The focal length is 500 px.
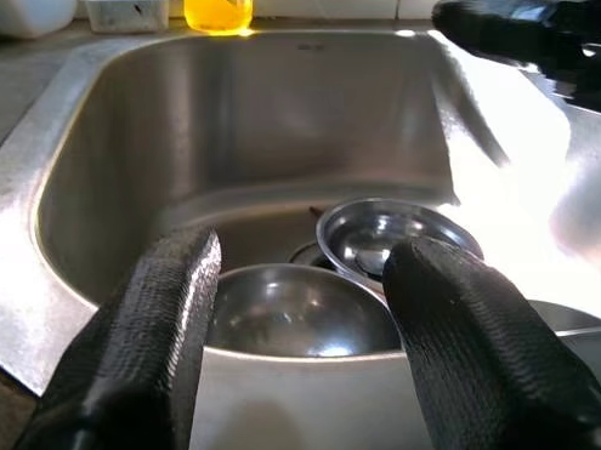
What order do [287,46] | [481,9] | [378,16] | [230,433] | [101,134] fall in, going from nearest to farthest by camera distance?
[230,433], [481,9], [101,134], [287,46], [378,16]

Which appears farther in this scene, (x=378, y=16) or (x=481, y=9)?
(x=378, y=16)

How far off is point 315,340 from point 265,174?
0.254 metres

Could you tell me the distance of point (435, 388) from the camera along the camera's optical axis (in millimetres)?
79

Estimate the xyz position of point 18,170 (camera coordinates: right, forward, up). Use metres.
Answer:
(-0.120, 0.203, 0.023)

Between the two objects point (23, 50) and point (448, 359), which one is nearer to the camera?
point (448, 359)

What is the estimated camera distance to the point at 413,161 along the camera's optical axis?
598 mm

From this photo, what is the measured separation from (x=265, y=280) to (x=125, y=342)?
32.0 centimetres

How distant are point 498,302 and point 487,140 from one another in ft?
1.697

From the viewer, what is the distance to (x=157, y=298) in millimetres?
68

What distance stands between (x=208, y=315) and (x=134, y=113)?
0.354m

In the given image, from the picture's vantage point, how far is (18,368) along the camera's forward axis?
0.370 ft

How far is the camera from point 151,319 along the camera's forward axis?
6.5cm

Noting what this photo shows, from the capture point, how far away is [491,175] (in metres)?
0.547

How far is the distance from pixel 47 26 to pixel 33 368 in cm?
41.7

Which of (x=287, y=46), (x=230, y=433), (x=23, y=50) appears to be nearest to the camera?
(x=230, y=433)

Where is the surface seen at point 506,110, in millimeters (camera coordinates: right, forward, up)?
(216, 524, 121)

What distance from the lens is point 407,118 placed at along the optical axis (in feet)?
1.907

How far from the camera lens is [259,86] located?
523mm

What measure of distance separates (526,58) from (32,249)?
0.203 m

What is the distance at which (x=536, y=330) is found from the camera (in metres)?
0.067

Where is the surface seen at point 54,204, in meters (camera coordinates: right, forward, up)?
(-0.105, 0.203, 0.009)

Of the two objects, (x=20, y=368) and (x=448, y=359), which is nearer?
(x=448, y=359)
